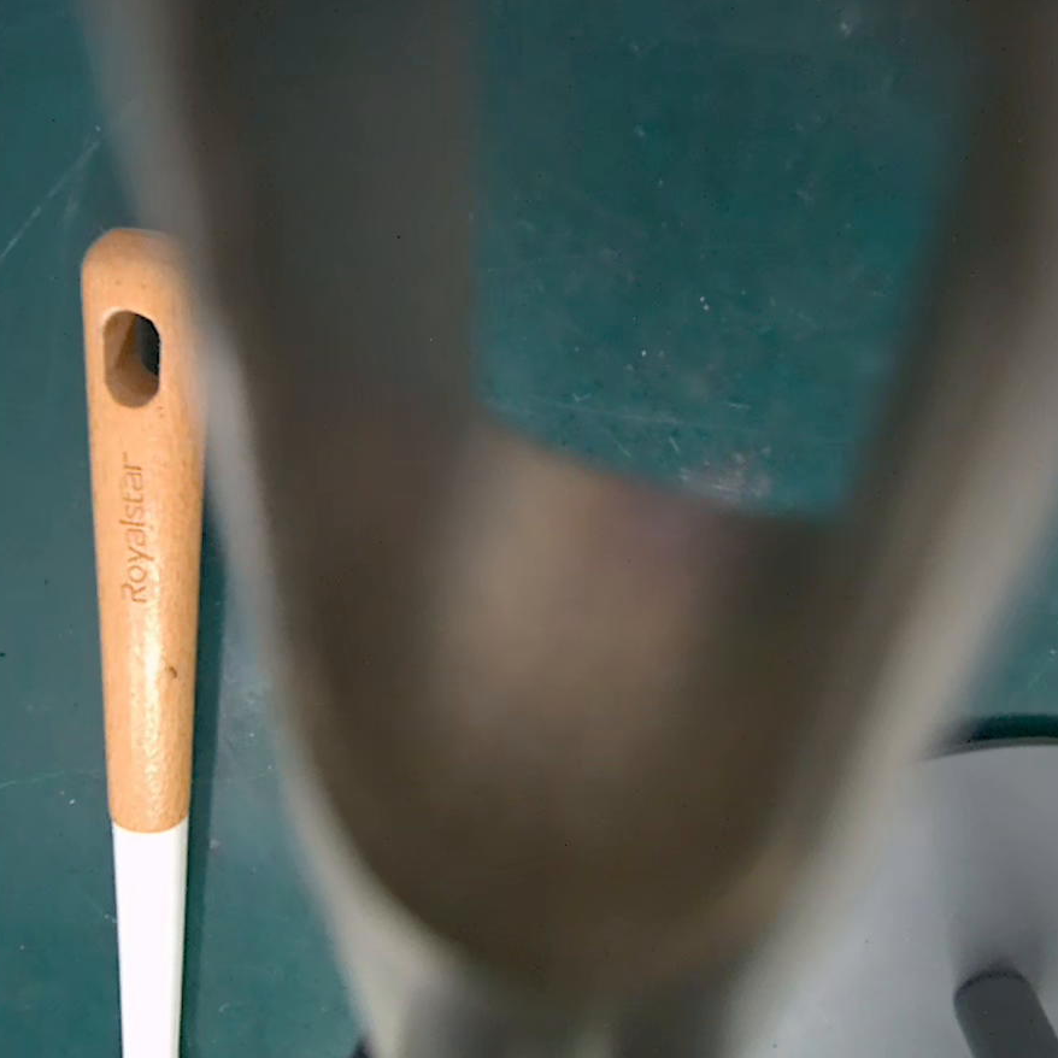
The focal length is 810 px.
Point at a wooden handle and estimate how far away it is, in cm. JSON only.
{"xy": [131, 282], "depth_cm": 14.2}
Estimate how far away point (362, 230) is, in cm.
14.8
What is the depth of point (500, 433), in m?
0.16
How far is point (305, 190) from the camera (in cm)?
14.7
